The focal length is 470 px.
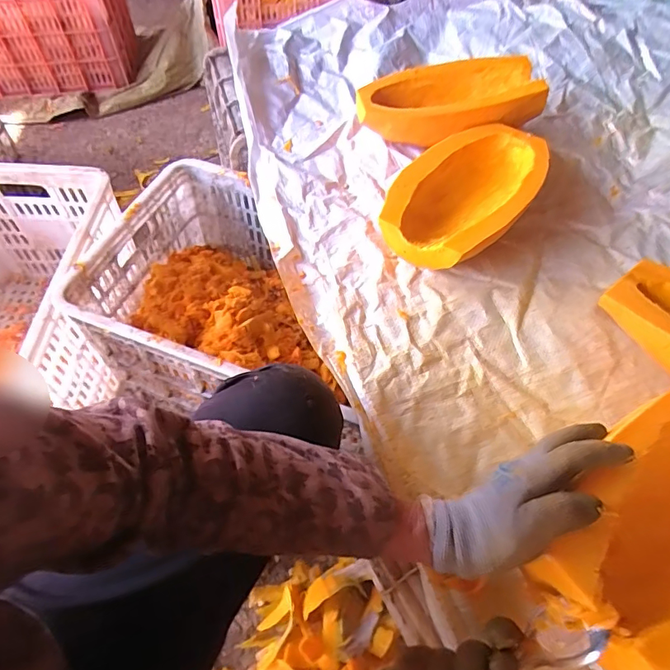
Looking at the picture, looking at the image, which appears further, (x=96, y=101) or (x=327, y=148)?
(x=96, y=101)

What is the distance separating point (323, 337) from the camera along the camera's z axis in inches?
21.37

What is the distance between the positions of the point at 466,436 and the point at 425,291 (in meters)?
0.191

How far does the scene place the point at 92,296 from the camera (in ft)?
2.330

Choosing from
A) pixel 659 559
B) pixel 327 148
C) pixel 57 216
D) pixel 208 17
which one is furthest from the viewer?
pixel 208 17

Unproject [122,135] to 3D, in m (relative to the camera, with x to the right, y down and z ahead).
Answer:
(-0.575, -0.539, 1.286)

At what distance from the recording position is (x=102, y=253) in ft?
2.295

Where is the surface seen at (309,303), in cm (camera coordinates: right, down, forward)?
(-3.1, -3.8, 56.9)

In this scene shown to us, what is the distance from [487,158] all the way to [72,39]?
1.185 metres

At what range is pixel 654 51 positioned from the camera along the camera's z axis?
0.826 meters

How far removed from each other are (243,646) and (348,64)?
96.3 cm

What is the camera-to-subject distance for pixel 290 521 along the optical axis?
0.329m

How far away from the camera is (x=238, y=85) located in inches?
33.08

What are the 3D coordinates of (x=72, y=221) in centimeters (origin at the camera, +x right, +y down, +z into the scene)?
(-48.8, -21.1, 88.2)

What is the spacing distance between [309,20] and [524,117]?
48.0 cm

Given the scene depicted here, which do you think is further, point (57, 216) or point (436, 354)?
point (57, 216)

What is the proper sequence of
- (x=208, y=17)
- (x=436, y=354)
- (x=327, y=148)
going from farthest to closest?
(x=208, y=17)
(x=327, y=148)
(x=436, y=354)

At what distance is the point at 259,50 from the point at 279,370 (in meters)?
0.690

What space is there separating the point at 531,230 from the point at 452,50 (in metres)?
0.455

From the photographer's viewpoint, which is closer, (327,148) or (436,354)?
(436,354)

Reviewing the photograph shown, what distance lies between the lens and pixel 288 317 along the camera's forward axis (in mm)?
840

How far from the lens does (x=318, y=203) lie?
66.1 cm

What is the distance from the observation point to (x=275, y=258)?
614mm
